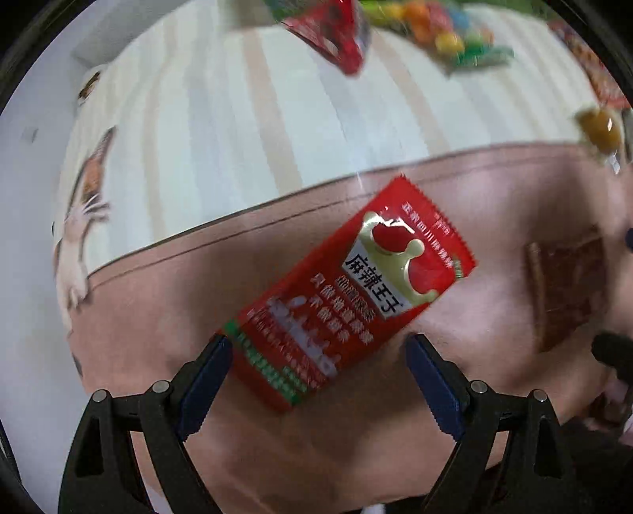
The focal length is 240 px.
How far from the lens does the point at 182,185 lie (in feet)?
0.430

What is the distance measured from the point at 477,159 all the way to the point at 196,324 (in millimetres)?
196

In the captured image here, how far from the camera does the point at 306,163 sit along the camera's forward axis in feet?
0.389

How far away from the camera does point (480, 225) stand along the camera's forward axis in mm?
113

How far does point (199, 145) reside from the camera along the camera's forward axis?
0.127 meters

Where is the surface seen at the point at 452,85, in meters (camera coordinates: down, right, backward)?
(-0.115, 0.082, -0.101)

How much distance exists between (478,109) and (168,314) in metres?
0.238

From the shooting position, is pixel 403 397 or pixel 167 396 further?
pixel 403 397

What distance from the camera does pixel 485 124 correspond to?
10.0cm

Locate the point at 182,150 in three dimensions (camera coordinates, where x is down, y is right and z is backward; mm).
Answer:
(-82, -92, -130)

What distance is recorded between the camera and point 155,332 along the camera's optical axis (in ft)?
0.470

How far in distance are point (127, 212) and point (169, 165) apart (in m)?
0.053

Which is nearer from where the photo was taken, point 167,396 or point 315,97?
point 167,396

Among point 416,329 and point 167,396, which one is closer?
point 167,396

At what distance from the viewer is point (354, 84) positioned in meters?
0.110

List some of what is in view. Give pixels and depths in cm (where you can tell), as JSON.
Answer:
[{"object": "pink cloth", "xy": [494, 189], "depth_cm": 10.9}, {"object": "red snack packet", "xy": [348, 296]}]

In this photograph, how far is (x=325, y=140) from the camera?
116mm

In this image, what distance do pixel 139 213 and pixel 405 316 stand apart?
0.187 metres
